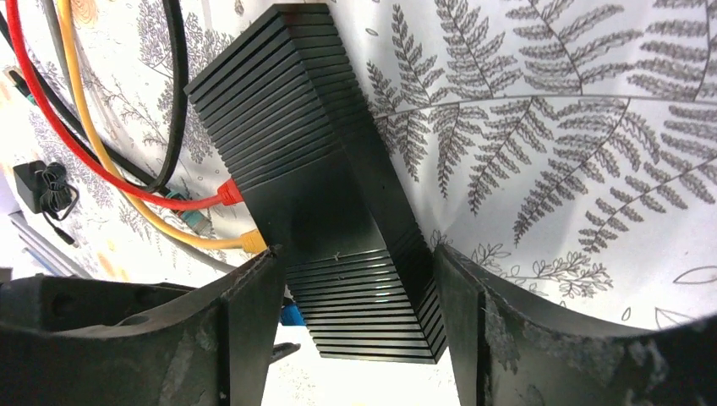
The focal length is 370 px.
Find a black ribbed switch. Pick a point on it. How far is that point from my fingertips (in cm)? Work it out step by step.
Where the fingertips would meet: at (360, 252), depth ~ 14.9 cm
Black ribbed switch: at (277, 101), depth ~ 13.4 cm
Forward = object depth - fingertip depth = 13.4 - 14.9 = -1.5 cm
Right of the fingertips ~ -3.0 cm
Down from the fingertips ~ -5.7 cm
Straight-line distance = sqrt(forward**2 + right**2 + down**2) = sqrt((-1.5)**2 + (-3.0)**2 + (-5.7)**2) = 6.6 cm
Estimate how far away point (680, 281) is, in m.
0.11
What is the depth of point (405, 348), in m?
0.15
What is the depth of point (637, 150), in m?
0.10
